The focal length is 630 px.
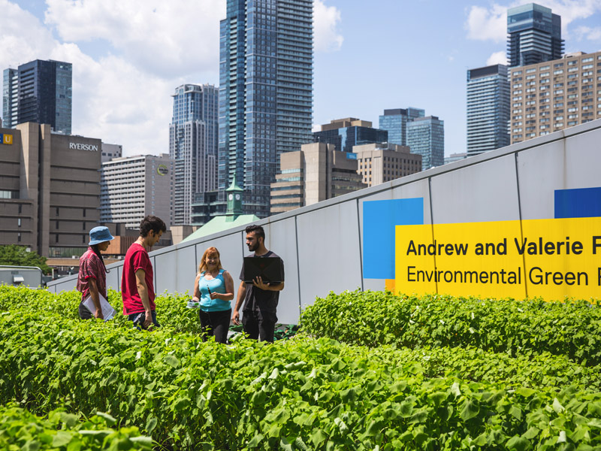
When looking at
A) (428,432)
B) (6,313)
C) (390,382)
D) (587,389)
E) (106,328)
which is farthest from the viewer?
(6,313)

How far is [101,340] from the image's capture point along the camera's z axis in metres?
4.98

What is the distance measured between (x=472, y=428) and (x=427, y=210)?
846 centimetres

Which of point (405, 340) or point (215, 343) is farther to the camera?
point (405, 340)

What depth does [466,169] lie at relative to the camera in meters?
11.0

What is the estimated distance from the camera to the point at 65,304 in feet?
33.8

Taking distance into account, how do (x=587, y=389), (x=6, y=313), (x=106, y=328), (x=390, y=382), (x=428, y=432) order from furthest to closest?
1. (x=6, y=313)
2. (x=106, y=328)
3. (x=587, y=389)
4. (x=390, y=382)
5. (x=428, y=432)

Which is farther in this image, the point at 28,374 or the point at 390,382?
the point at 28,374

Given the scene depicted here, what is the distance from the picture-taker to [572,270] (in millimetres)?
9570

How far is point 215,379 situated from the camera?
151 inches

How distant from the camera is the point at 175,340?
4.83 m

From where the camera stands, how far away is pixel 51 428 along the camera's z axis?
107 inches

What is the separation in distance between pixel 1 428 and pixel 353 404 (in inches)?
66.5

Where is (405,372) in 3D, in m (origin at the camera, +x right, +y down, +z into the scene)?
(0.69, 0.97, 4.18)

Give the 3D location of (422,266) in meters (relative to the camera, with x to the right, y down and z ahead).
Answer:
(2.17, 0.73, 11.23)

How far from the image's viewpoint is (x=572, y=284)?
376 inches

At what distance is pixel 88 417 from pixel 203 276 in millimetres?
3657

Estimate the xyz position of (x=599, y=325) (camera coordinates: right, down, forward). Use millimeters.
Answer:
(3136, 1045, 6645)

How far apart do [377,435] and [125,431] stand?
1254mm

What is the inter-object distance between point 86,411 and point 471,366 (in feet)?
10.1

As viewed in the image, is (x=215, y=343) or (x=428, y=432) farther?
(x=215, y=343)

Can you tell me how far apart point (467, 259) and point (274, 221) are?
4.72 m

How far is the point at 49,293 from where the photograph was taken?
1193 centimetres
